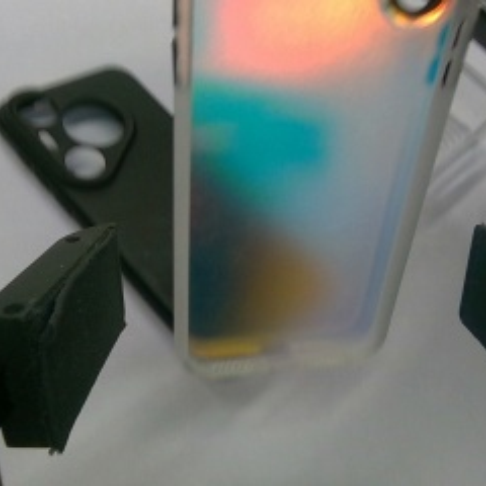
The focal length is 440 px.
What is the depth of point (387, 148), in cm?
12.2
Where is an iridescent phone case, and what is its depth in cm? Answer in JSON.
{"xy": [316, 77], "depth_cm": 11.0}
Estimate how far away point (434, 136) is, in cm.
12.3
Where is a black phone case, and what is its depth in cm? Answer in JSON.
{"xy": [122, 197], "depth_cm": 19.8}
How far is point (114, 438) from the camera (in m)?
0.157
